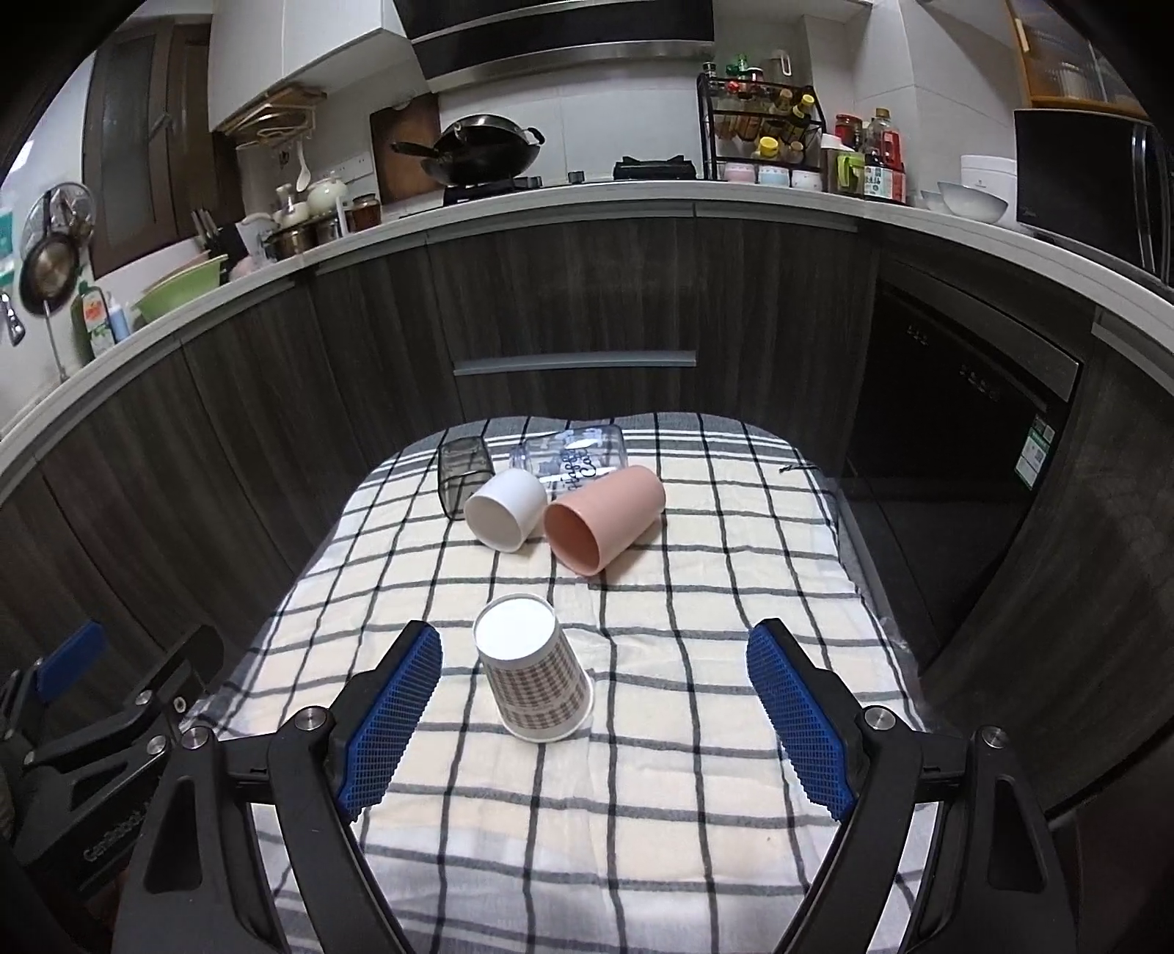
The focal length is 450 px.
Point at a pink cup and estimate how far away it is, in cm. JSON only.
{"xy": [601, 518], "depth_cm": 37.5}
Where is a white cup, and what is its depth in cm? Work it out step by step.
Pixel: (503, 511)
Edge pixels: (478, 539), (538, 479)
Span in the image = √((538 - 478)² + (539 - 479)²) = 85 px
Real span ≈ 8.5 cm
Distance = focal length × real span / span in the image = 450 × 8.5 / 85 = 45.0 cm
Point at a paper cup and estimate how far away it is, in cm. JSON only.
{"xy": [544, 693], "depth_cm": 25.5}
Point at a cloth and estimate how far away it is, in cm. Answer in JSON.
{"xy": [666, 829], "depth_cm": 22.6}
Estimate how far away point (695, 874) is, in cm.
19.9
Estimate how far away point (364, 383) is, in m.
1.097
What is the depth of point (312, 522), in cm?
104.5
